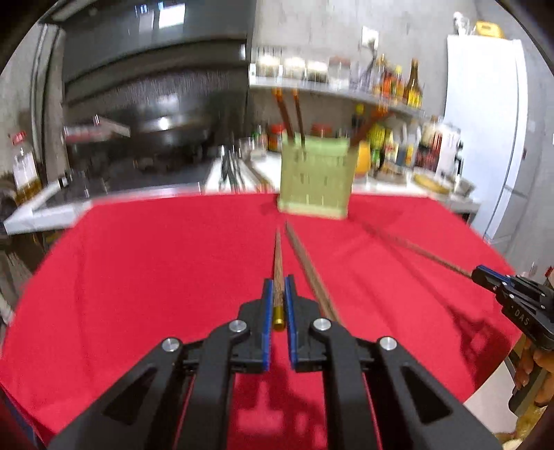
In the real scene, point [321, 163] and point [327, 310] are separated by 24.6cm, point to point.
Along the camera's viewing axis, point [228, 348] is 6.3cm out.
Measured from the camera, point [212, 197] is 43.2cm away.
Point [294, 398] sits 13.9cm from the camera.
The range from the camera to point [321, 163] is 35.0cm.
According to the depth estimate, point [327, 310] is 21.6cm from the camera.
